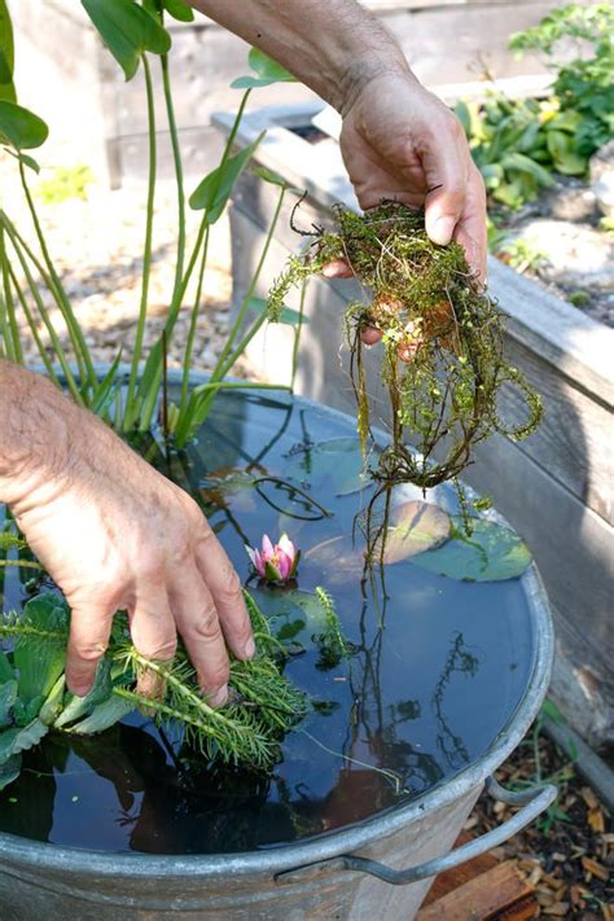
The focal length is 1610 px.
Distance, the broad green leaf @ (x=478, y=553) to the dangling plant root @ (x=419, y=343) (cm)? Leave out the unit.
19.8

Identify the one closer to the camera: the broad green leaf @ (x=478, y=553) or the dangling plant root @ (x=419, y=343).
dangling plant root

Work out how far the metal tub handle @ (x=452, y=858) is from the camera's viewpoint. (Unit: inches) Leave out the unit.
33.4

